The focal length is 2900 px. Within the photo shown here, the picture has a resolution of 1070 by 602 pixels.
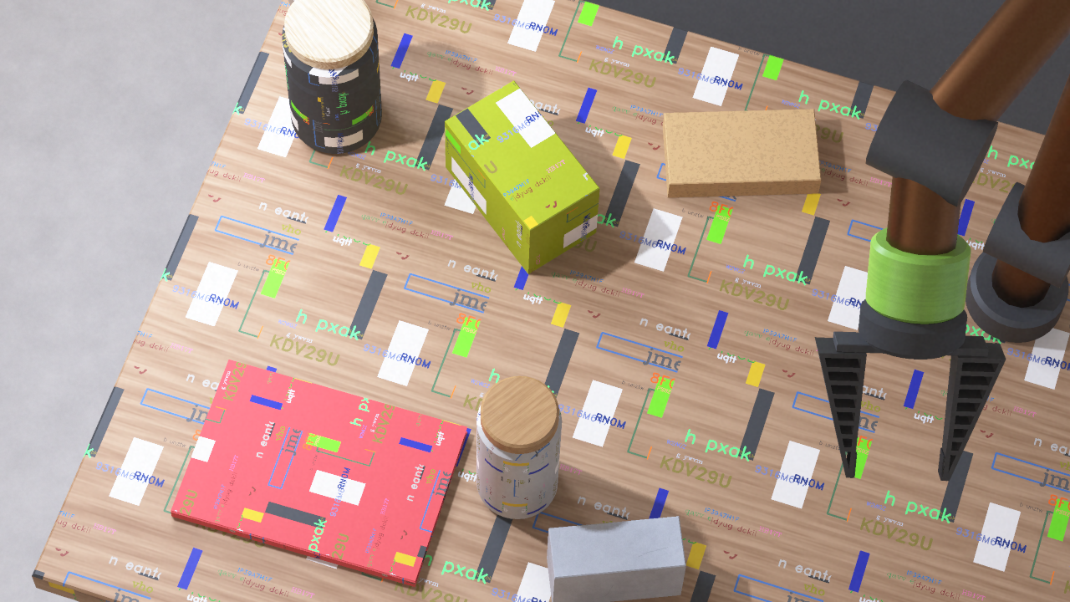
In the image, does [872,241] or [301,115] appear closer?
[872,241]

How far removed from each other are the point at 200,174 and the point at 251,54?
0.533 ft

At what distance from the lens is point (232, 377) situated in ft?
7.63

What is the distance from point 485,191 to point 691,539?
0.33 meters

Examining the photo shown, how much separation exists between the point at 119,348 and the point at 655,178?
2.942 feet

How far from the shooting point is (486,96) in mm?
2366

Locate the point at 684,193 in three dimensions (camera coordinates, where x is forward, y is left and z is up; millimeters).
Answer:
(2411, -124, 89)

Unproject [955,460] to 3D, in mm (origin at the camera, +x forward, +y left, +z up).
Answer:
(1986, -288, -109)

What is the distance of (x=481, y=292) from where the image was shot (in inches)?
93.53

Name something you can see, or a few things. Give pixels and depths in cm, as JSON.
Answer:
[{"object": "book", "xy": [320, 472], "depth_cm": 229.1}]

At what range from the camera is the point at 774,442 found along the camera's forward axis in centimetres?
232.2

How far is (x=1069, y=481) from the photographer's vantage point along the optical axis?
2.31 metres

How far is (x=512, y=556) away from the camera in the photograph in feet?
7.46

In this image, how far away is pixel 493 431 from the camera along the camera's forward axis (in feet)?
7.10

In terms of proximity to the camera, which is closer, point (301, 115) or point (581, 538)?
point (581, 538)

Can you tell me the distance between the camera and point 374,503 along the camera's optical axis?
2.28 meters

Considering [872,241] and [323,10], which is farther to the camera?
[323,10]

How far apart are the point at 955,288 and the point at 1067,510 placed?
1.473 feet
